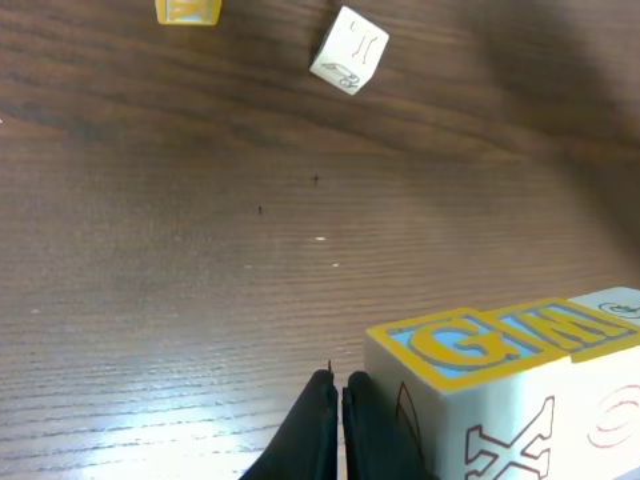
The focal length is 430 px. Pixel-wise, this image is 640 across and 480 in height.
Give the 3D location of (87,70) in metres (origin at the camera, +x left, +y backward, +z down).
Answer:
(0.115, -0.219, -0.084)

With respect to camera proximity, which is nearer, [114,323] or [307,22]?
[114,323]

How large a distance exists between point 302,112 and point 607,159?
0.813 ft

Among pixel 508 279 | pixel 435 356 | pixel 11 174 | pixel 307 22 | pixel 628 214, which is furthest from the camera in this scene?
pixel 628 214

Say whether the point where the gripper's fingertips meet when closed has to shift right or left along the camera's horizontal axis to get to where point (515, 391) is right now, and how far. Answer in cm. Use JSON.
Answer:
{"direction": "right", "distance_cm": 2.9}

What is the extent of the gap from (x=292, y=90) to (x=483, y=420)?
0.219 meters

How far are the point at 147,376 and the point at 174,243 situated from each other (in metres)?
0.068

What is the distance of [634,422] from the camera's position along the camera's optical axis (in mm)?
86

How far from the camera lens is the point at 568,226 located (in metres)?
0.310

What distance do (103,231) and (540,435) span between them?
0.681 ft

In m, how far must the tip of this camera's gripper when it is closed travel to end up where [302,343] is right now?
0.152

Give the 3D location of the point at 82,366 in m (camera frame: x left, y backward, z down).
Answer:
(0.114, -0.212, 0.060)

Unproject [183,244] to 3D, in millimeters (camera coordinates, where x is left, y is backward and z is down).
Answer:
(71, -229, 2)

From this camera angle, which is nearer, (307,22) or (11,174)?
(11,174)

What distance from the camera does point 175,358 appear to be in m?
0.225

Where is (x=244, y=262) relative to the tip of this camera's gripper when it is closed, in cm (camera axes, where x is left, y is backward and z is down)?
(4.5, -14.3, -2.2)

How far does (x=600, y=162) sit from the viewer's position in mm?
324

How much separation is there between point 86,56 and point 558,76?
312 mm

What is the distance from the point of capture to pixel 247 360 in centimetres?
23.5

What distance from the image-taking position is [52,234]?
8.32 inches

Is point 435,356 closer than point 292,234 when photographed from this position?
Yes

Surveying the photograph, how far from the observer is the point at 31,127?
0.211 meters

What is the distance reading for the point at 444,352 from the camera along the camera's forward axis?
8.1 cm

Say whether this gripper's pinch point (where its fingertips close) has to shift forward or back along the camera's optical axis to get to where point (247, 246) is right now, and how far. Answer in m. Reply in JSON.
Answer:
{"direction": "forward", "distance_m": 0.144}

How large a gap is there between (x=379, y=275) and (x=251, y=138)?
10.9 centimetres

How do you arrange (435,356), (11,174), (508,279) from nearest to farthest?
(435,356)
(11,174)
(508,279)

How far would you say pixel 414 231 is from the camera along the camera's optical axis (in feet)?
0.887
